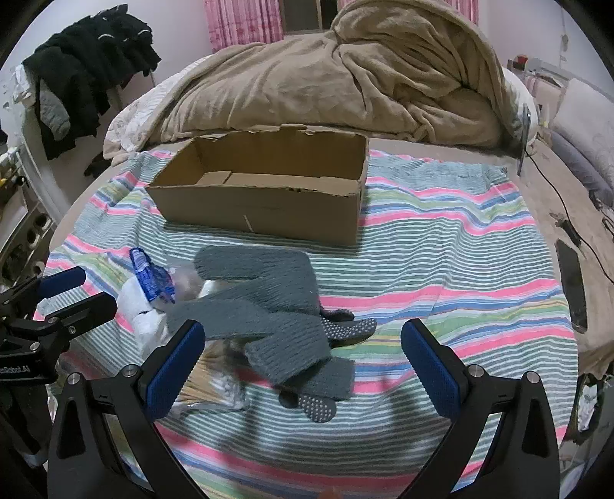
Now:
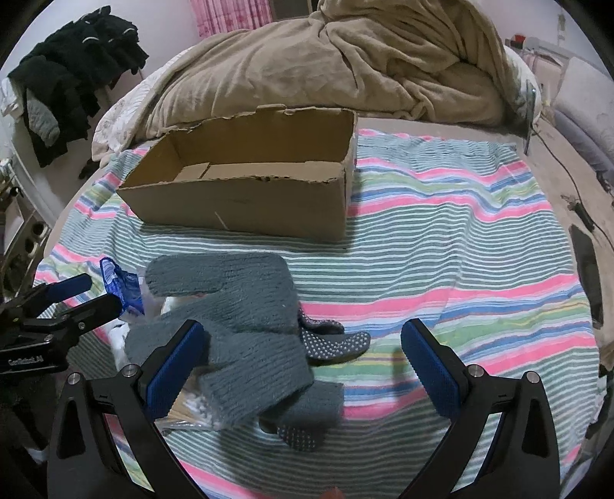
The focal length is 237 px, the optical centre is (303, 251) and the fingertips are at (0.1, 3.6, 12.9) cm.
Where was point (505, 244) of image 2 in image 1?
[492, 253]
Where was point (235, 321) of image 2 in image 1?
[271, 303]
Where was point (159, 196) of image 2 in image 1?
[190, 197]
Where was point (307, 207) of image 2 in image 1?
[328, 215]
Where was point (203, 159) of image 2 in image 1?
[226, 167]
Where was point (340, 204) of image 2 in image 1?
[355, 214]
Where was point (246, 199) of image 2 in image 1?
[276, 205]
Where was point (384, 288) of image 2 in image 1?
[387, 284]
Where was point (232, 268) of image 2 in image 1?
[269, 260]
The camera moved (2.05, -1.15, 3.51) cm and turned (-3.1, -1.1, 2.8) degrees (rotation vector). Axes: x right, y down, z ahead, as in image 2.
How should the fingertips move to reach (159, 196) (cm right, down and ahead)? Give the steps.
Same point in image 1: (190, 197)
Lens distortion: too large to triangulate
Depth ≈ 19.0 cm
Right of the camera ≈ -13.7 cm
Down from the camera ≈ -5.2 cm
Offset = (right, down, depth) − fingertips = (-13.7, -5.2, 19.0) − (0.1, 3.6, 12.9) = (-13.8, -8.8, 6.1) cm
Would the fingertips close on that exact spot? no
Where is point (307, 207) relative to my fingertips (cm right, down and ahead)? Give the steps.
Same point in image 1: (328, 215)
Lens distortion: small
Without the rotation = (328, 215) rotated by (3.1, 1.1, -2.8) degrees = (331, 200)
Disparity in x = 331 − 307 = 24 px
Pixels from centre = 331 − 303 = 28 px
Depth = (focal length × move right − pixels from centre × move ahead) ÷ disparity = (237 × 2.05 − 28 × 3.51) ÷ 24 = (485.85 − 98.28) ÷ 24 = 387.57 ÷ 24 = 16.1 cm
Right of the camera = (x − centre x) × depth ÷ focal length = (307 − 303) × 16.1 ÷ 237 = 0.3 cm
Down from the camera = (y − centre y) × depth ÷ focal length = (207 − 251) × 16.1 ÷ 237 = -3.0 cm
Offset = (right, down, depth) − fingertips = (0.3, -3.0, 16.1) − (0.1, 3.6, 12.9) = (0.2, -6.6, 3.2) cm
Would the fingertips close on that exact spot? no
